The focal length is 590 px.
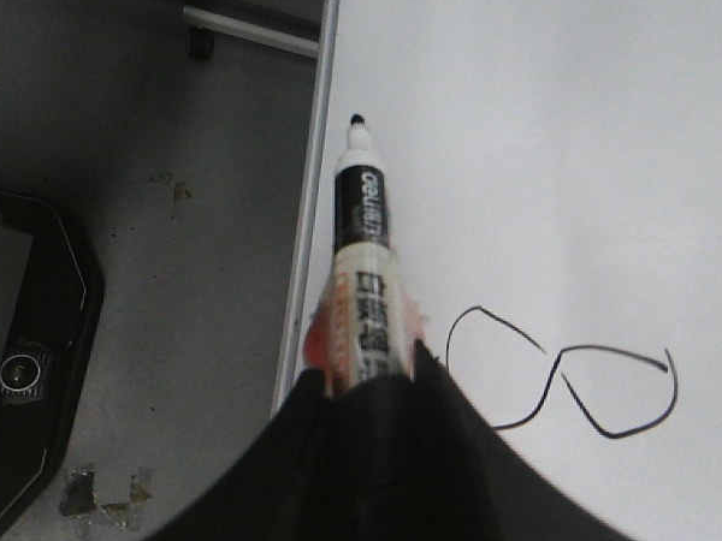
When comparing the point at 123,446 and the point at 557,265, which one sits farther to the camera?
the point at 123,446

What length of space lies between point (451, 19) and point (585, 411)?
0.282 m

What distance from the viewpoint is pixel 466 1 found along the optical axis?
1.367ft

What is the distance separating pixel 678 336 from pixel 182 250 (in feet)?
3.133

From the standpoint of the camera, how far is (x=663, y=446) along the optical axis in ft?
0.938

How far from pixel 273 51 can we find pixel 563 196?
101.7 cm

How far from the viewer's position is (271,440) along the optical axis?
87mm

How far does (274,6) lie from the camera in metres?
1.184

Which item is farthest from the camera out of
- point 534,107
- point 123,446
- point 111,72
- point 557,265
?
point 111,72

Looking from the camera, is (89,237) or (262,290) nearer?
(89,237)

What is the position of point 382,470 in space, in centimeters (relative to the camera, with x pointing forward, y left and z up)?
(9.0, -0.3, -3.0)

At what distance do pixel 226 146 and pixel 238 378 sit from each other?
0.450 meters

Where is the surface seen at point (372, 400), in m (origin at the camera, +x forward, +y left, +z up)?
(0.098, -0.002, -0.021)

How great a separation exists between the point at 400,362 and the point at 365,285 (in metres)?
0.020

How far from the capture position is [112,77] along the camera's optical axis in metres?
1.108

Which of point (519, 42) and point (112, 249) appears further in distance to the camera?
point (112, 249)

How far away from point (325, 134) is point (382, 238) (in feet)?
1.201

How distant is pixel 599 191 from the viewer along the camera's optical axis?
1.079 ft

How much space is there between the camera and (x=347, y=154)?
16.3cm

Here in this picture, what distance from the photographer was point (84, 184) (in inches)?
41.98

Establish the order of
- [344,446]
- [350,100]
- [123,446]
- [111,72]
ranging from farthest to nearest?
[111,72]
[123,446]
[350,100]
[344,446]

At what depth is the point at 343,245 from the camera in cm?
14.0

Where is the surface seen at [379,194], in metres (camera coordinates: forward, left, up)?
(0.152, -0.005, 0.020)
